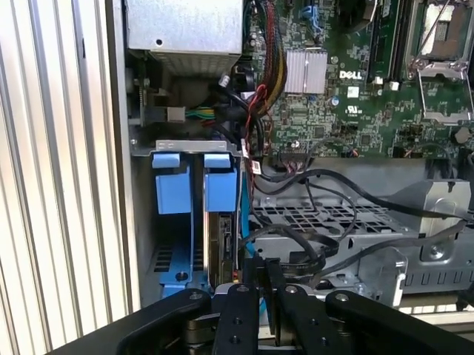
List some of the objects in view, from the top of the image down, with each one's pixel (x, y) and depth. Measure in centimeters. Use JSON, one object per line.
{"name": "blue cable", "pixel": [311, 13], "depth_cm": 28.9}
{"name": "silver heatsink", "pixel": [195, 38], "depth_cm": 16.0}
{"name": "silver heatsink", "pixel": [306, 69], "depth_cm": 30.8}
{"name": "multicolored wire bundle", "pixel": [275, 74], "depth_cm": 24.7}
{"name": "multicolored wire bundle", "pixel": [203, 113], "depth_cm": 25.0}
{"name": "green motherboard", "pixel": [378, 120], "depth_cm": 34.2}
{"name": "black cable", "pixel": [217, 127], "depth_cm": 26.8}
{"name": "black cable", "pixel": [334, 140], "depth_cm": 33.5}
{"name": "black cable", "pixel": [449, 172], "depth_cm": 37.3}
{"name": "black cable", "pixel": [277, 178], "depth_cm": 33.6}
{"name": "blue cable", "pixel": [245, 208], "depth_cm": 26.4}
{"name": "black cable", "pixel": [444, 234], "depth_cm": 25.0}

